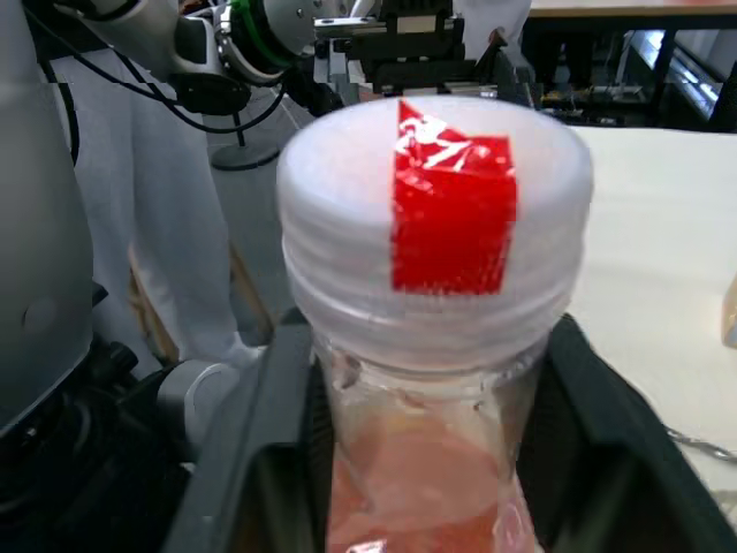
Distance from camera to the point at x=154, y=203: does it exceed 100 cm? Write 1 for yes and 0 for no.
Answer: 0
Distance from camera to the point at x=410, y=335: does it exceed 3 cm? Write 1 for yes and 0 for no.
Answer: 1
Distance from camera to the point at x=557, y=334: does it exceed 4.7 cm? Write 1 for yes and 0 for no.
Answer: 1
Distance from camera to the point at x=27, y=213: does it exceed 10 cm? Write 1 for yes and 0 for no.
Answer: 1
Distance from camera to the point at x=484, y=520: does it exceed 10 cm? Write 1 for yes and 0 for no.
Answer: 0
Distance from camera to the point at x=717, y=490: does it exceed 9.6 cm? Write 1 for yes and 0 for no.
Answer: 1
